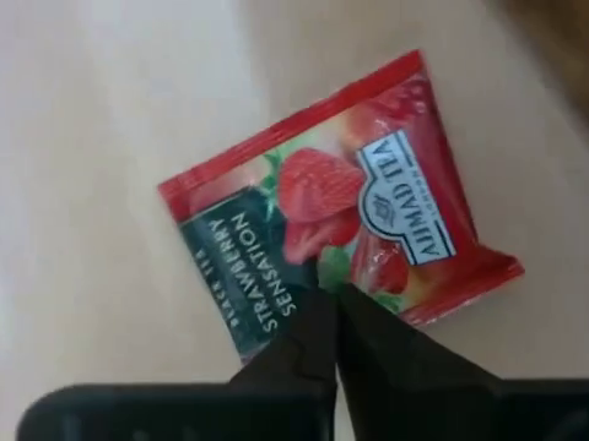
The range from the camera to the surface at (37, 81) is 0.112 m.
Between the surface at (379, 365) and the surface at (460, 319), the greater distance from the camera belongs to the surface at (460, 319).
The distance from the camera to the surface at (351, 380) is 0.085 m.
The additional distance from the camera to the surface at (376, 150), beyond the surface at (409, 327), is 0.024 m.
The camera depth at the surface at (335, 273) is 0.101 m.
